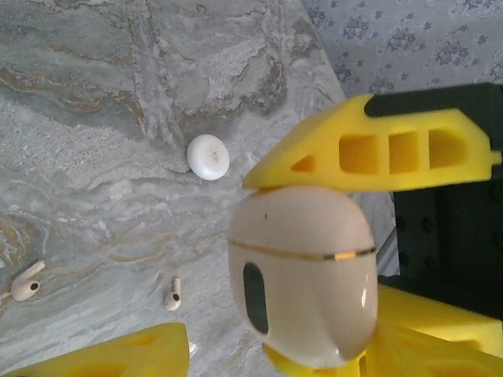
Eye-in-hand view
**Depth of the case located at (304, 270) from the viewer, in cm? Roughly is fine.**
around 8 cm

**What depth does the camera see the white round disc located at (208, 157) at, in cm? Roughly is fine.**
around 38 cm

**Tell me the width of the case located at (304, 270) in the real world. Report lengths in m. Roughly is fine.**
around 0.04 m

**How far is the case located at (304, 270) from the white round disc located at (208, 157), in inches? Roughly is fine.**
around 13 in

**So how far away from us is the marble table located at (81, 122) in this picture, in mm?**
around 319 mm

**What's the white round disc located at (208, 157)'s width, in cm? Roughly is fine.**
around 5 cm

